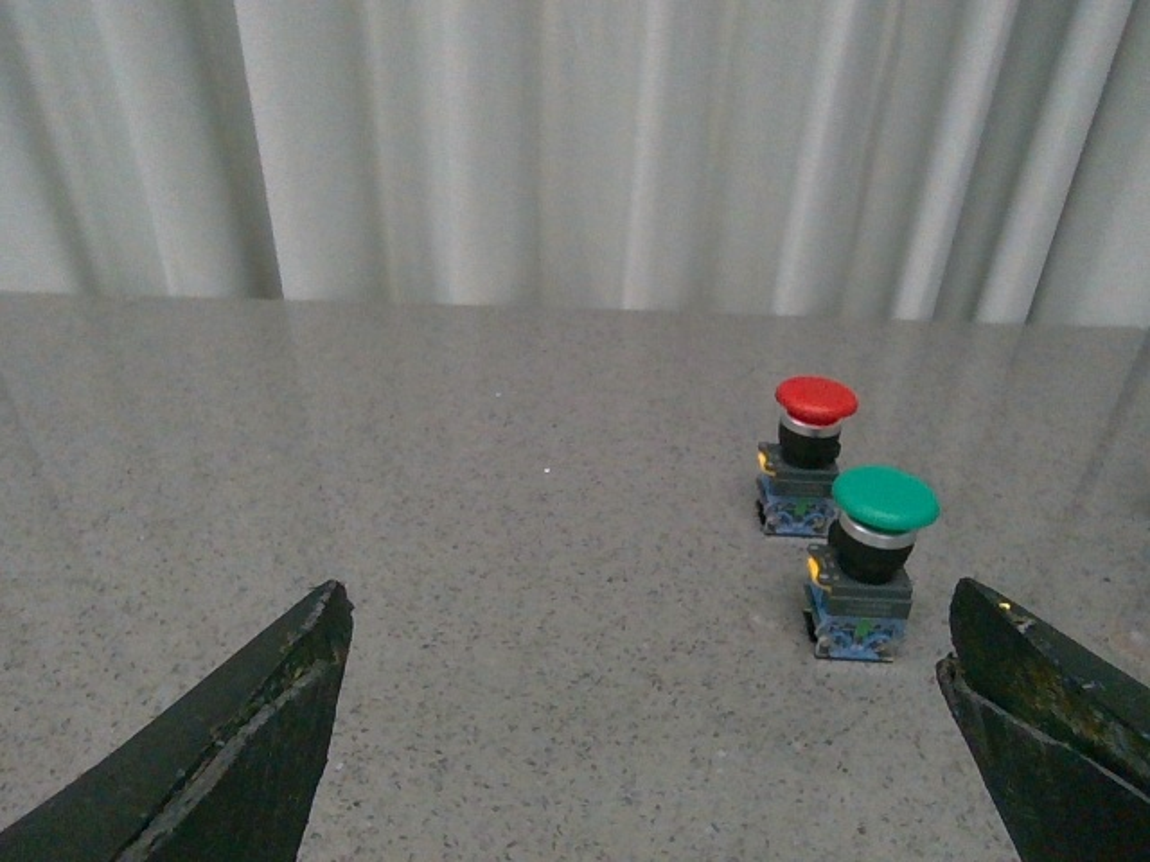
**Hey, can you tell me if the red button at <813, 399> is narrower than 6.1 centimeters? True or false?**
true

**Suppose the fingers open to 6 centimeters. Is the green button at <884, 498> narrow enough to slip between them? True or false?**
true

